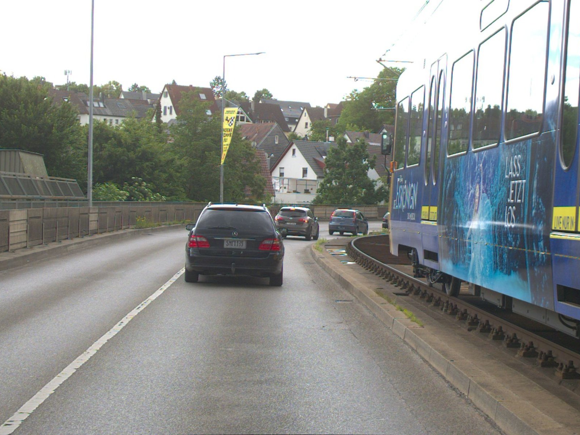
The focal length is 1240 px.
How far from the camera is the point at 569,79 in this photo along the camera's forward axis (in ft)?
31.0

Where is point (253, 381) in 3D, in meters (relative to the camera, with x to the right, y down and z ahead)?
(-0.31, 1.39, 10.59)

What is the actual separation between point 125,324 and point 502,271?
5.20 metres

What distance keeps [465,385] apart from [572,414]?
2284 mm

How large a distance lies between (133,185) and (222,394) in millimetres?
68851

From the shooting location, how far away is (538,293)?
32.4 ft

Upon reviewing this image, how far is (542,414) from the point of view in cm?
813

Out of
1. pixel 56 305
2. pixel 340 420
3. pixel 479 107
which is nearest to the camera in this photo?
pixel 340 420

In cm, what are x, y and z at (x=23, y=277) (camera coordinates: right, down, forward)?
(-484, 107, 2249)

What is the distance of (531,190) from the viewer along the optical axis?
1049 centimetres

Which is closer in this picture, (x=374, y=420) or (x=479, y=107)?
(x=374, y=420)

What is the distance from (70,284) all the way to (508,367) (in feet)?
40.5

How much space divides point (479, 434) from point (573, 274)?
1385 mm

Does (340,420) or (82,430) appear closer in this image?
(82,430)

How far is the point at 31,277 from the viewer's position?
22.7m

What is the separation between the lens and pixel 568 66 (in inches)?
373

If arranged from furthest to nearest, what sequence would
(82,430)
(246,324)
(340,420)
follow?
(246,324)
(340,420)
(82,430)

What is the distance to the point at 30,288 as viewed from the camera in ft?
65.7

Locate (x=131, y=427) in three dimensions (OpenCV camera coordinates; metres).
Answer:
(-1.07, 1.41, 8.39)

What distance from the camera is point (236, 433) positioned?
823 cm

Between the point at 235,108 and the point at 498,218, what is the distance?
66.8 metres

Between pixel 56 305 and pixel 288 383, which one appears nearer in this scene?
pixel 288 383

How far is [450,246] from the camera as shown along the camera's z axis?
14.7 m
